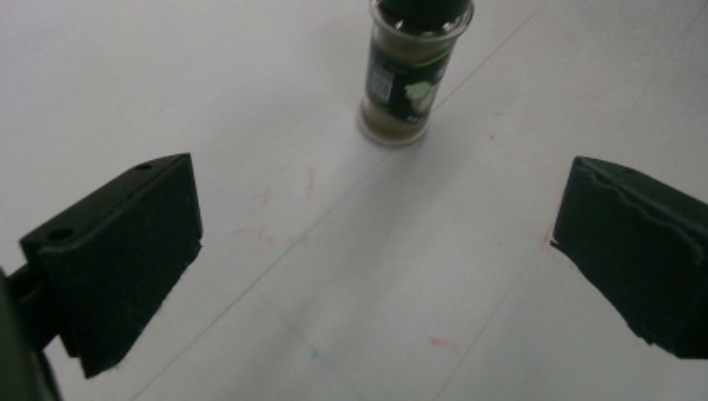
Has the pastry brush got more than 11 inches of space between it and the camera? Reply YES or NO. This photo doesn't show any pastry brush.
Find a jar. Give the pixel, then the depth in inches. 409,76, 6.2 inches
